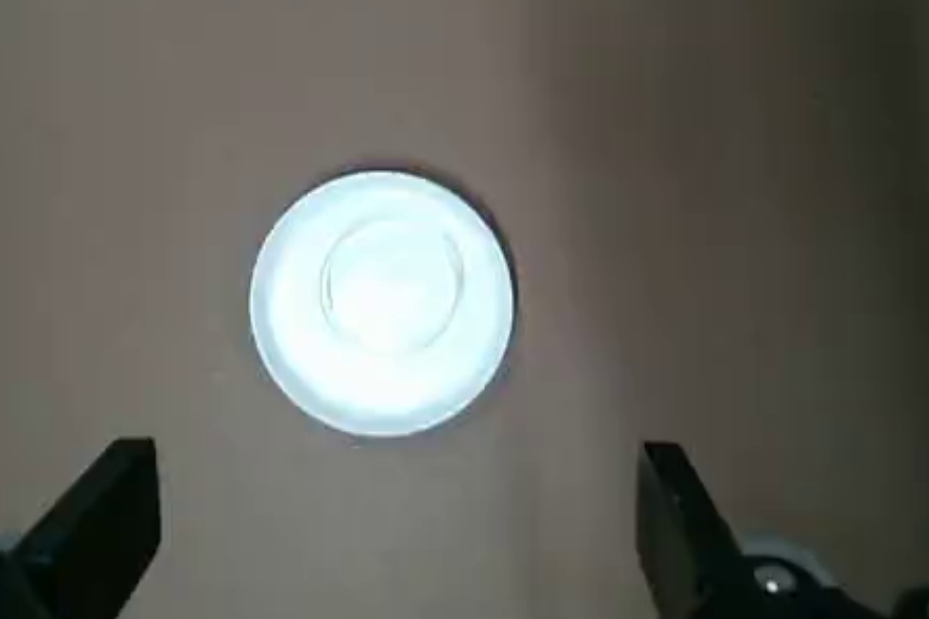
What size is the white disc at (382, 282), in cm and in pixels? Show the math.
True size ≈ 18.5 cm
Opposite edges: (382, 173), (382, 434)
Size in the image = 434 - 173 = 261 px
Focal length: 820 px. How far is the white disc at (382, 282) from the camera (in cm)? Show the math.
Distance from the camera = focal length × true size / size in the image = 820 × 18.5 / 261 = 58.1 cm
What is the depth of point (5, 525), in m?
0.604
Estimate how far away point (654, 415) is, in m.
0.579
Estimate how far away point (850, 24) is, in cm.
57.0
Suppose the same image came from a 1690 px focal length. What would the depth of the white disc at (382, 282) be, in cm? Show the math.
Distance from the camera = focal length × true size / size in the image = 1690 × 18.5 / 261 = 119.8 cm
